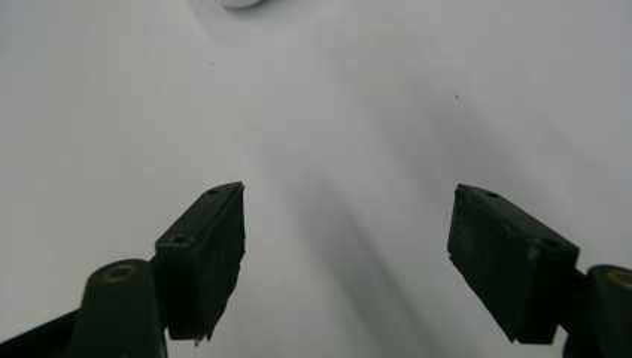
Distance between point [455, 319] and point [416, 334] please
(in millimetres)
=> 18 mm
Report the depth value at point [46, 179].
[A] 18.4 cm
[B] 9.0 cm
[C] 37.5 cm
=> A
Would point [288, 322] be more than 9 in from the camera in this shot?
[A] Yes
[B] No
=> B
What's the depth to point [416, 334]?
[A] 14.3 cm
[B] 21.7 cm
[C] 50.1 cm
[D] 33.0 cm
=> A
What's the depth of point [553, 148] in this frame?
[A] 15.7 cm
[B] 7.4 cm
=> A
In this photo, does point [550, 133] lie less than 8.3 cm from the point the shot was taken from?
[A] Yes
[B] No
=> B
